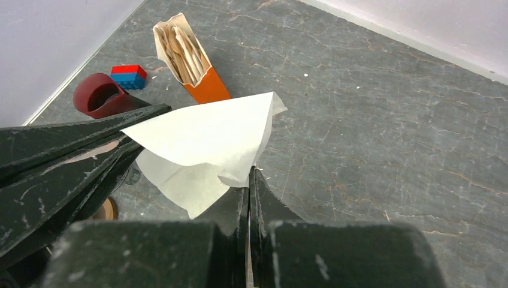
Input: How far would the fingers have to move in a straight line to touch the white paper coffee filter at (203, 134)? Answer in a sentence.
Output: Measured at the fingertips, my distance to the white paper coffee filter at (203, 134) is 4.1 centimetres.
